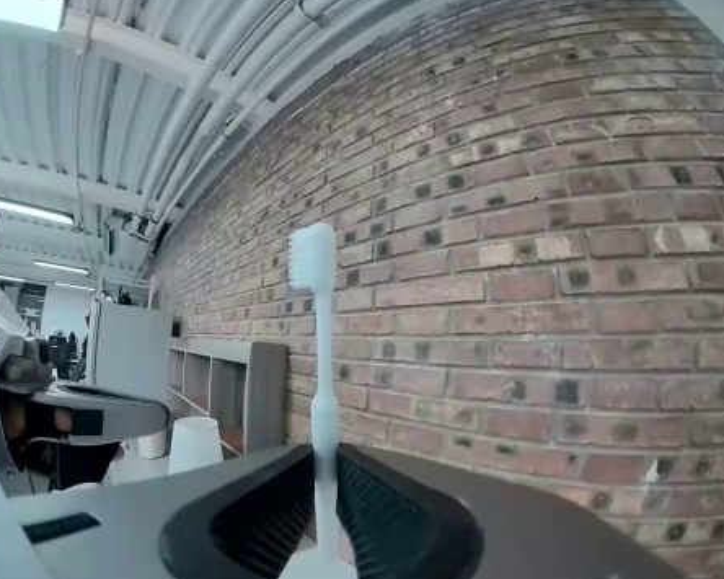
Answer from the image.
Prompt: Which one is less deep in the scene, the toothbrush @ (323, 354) or point (336, 114)?
Response: The toothbrush @ (323, 354)

Prompt: How far is the wall @ (530, 238) from the toothbrush @ (323, 354)? Answer in millimetres. Roughly is fine.
Response: 456 millimeters

Prompt: How far off is the wall @ (530, 238) from whoever took this picture? Answer in millimetres. Roughly is fine.
Response: 409 millimeters

Prompt: Is it the case that point (423, 385) is closer to the camera than point (357, 289)?
Response: Yes

Prompt: please estimate depth for the cup @ (194, 446)
Answer in millimetres. Roughly is fine.
Response: 425 millimeters

Prompt: Estimate, in the real 3D scene, the distance from point (543, 418) to the cup @ (194, 446). Answer in millimetres. Roughly is fine.
Response: 714 millimeters

Prompt: Depth reading at point (295, 560)? Answer in millimetres. Roughly is fine.
Response: 389 millimeters

